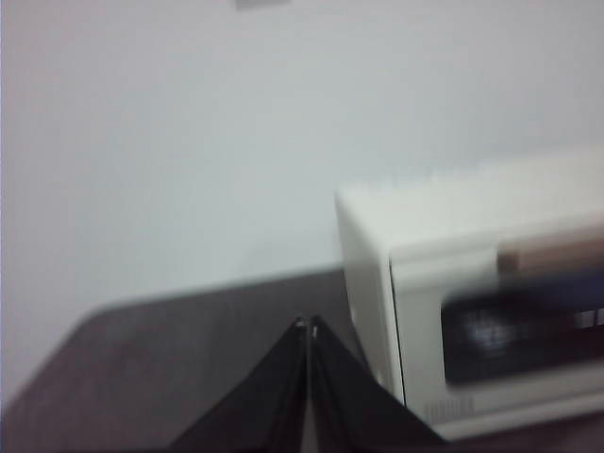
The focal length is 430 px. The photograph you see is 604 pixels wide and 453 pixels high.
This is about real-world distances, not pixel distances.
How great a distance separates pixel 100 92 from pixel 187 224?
23.6cm

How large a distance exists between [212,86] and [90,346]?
43.1 cm

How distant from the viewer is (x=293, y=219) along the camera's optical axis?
0.726 metres

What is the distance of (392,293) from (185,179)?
1.578 ft

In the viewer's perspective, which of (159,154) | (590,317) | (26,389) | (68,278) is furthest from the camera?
(68,278)

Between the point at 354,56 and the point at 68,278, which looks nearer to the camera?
the point at 354,56

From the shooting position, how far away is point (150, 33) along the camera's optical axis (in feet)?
2.073

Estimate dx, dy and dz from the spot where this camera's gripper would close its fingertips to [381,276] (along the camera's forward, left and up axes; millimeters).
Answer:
(179, -50, -5)

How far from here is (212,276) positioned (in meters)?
0.748

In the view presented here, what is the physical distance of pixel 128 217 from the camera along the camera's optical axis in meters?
0.703

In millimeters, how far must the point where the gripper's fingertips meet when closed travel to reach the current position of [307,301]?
554

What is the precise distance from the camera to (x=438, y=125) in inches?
27.39

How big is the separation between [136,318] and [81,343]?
3.32 inches

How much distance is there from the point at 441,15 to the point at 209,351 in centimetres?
59.3

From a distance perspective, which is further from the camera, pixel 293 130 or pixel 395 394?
pixel 293 130

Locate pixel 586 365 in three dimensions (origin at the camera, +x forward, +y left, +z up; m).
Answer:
(0.349, -0.225, -0.113)

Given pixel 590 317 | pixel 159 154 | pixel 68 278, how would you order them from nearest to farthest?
pixel 590 317, pixel 159 154, pixel 68 278

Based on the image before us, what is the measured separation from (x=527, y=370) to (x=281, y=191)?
461 mm

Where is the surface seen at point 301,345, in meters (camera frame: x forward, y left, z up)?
(0.104, 0.002, -0.029)

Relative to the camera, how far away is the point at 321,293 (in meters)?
0.687

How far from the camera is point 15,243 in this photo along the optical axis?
70.3 centimetres

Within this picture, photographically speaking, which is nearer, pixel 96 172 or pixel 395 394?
pixel 395 394

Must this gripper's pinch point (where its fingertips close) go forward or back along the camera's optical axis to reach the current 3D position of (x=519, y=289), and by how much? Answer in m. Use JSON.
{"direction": "forward", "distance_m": 0.194}

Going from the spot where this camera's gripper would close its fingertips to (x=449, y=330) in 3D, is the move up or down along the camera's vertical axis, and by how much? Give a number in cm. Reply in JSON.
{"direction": "down", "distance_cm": 4.8}

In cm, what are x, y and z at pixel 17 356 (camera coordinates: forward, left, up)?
(76.1, 51.7, -22.9)

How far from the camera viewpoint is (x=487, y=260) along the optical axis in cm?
30.4

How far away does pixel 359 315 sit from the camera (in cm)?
45.9
